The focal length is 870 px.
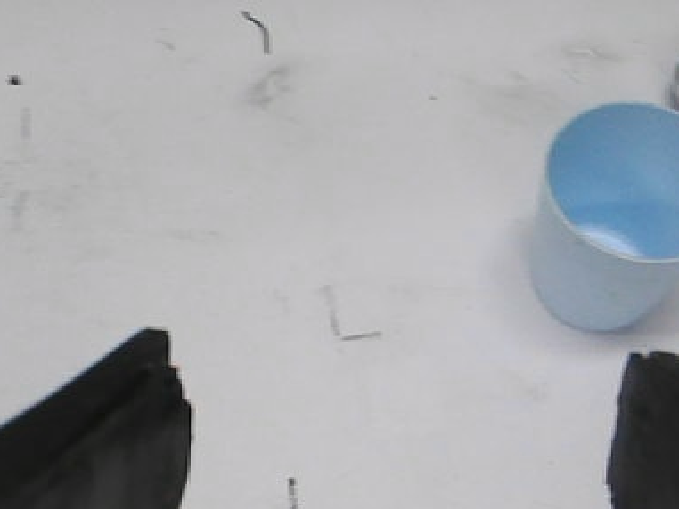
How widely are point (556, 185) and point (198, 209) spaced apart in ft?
0.549

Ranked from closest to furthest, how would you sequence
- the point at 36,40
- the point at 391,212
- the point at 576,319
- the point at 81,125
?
the point at 576,319, the point at 391,212, the point at 81,125, the point at 36,40

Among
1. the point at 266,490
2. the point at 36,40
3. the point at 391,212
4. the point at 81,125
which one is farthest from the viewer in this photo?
the point at 36,40

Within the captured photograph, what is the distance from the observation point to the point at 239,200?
422mm

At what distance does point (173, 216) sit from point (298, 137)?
73 millimetres

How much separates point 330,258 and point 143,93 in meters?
0.138

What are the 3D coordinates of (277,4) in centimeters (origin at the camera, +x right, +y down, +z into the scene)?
(-3.5, -14.0, 48.8)

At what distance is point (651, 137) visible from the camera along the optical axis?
35.7 centimetres

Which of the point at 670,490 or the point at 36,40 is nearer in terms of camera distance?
the point at 670,490

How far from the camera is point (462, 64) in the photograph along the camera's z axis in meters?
0.465

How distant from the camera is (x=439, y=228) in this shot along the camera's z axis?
41.3cm

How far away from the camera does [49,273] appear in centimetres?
40.4

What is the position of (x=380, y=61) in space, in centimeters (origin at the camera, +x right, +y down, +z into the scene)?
(2.2, -10.4, 46.6)

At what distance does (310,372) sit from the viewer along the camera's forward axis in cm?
37.7

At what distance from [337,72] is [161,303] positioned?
15.6cm

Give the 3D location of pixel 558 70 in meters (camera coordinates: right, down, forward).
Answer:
(0.119, -0.100, 0.461)

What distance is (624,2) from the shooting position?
1.594ft

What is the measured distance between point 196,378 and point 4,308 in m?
0.090

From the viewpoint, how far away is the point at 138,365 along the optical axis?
107 millimetres

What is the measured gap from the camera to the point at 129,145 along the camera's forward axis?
440 mm

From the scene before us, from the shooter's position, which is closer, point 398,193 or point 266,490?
point 266,490

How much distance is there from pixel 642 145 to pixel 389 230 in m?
0.122

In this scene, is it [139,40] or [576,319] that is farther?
[139,40]
